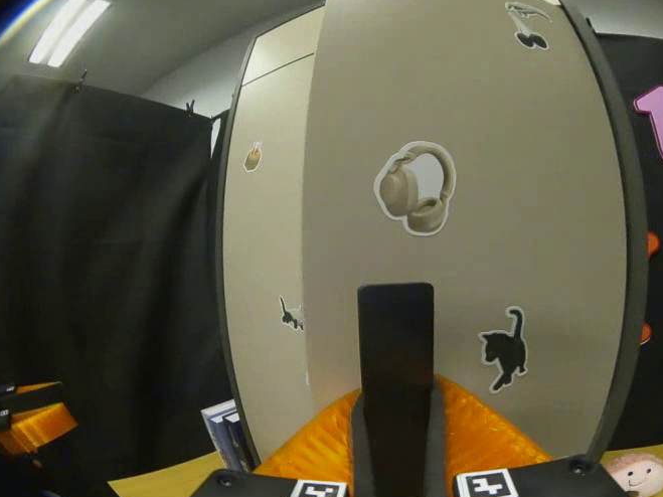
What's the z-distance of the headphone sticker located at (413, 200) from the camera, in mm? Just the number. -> 181
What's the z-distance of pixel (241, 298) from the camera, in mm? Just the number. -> 457
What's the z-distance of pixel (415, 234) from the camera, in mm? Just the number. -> 179
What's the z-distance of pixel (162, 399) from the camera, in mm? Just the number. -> 1054
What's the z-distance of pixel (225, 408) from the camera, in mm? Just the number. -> 578
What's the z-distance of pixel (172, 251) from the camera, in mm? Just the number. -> 1105
